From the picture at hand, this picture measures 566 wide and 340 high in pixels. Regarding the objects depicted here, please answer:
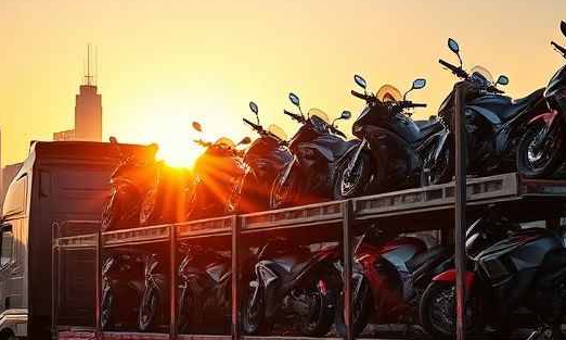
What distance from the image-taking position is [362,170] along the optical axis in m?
15.9

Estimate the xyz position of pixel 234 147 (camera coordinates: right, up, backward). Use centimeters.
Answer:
(-61, 29, -1999)

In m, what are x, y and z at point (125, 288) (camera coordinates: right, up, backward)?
(-2.13, -1.60, -21.37)

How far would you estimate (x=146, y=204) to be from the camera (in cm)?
2079

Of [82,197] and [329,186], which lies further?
[82,197]

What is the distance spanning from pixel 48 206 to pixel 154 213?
9.74ft

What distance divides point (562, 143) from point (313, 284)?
4106 millimetres

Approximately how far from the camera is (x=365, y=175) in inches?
626

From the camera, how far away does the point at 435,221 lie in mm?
15301

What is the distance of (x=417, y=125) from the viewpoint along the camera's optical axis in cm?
1609

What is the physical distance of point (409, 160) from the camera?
15.8 meters

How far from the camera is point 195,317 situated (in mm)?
19161

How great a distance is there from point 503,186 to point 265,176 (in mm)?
5538

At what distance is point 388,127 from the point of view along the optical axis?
16.0 m

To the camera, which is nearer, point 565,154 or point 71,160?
point 565,154

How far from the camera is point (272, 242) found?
17.6 m

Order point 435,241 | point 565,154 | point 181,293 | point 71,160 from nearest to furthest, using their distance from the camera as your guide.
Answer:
1. point 565,154
2. point 435,241
3. point 181,293
4. point 71,160

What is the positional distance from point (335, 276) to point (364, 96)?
1.89 m

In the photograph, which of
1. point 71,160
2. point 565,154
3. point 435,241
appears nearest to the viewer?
point 565,154

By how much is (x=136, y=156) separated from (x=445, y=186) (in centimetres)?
929

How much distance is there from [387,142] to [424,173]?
93 cm

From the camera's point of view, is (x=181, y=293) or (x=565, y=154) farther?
(x=181, y=293)

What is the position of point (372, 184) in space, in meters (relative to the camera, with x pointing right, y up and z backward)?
(0.90, -0.14, -15.83)
